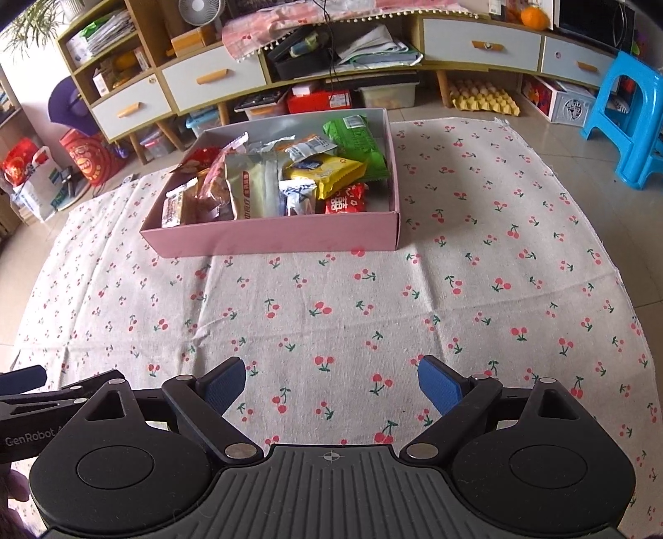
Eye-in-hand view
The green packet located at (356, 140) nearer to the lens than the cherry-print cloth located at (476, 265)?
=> No
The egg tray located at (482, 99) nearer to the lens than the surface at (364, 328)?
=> No
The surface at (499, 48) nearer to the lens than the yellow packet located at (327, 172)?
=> No
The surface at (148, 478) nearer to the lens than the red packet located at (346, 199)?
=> Yes
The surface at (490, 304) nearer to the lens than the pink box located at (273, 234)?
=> Yes
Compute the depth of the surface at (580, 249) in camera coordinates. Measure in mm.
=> Around 223 mm.
